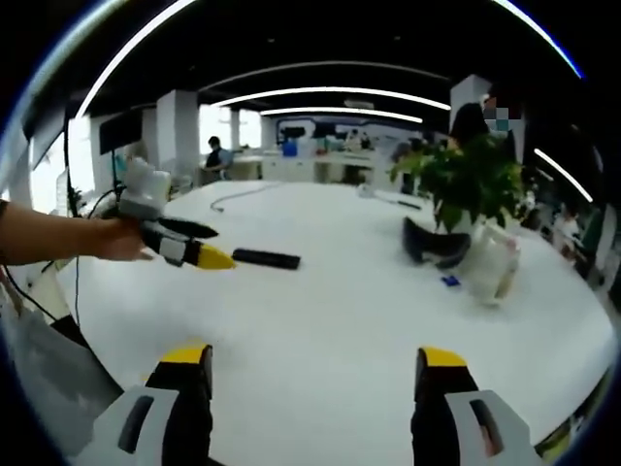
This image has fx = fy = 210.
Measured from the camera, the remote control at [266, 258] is forty-one centimetres away.
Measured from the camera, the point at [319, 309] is thirty-one centimetres away.
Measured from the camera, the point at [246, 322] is twenty-eight centimetres away.
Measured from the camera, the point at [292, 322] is twenty-nine centimetres away.
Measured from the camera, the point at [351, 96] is three hundred seventy-nine centimetres away.
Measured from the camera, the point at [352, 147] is three hundred forty-eight centimetres away.
